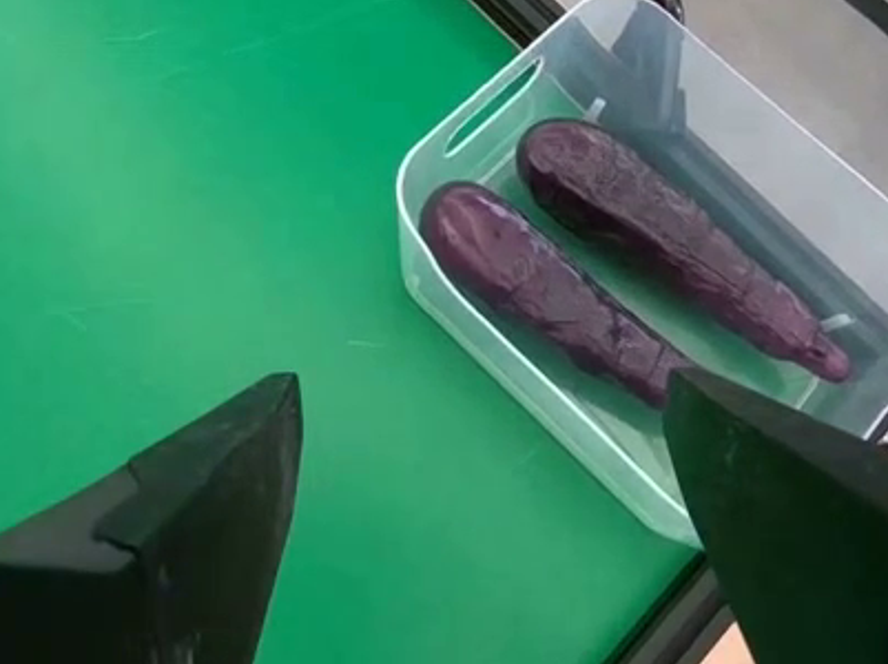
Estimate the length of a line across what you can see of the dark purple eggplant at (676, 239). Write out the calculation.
Actual size ≈ 16.1 cm
Edge pixels: (524, 138), (842, 350)
Size in pixels = √((842 - 524)² + (350 - 138)²) = 382 px
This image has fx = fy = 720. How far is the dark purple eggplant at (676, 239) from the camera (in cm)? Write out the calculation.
Distance = focal length × actual size / size in pixels = 720 × 16.1 / 382 = 30.3 cm
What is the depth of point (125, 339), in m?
0.30
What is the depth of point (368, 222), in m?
0.33
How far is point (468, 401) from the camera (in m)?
0.31
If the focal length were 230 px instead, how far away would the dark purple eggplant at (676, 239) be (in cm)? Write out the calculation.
Distance = focal length × actual size / size in pixels = 230 × 16.1 / 382 = 9.7 cm
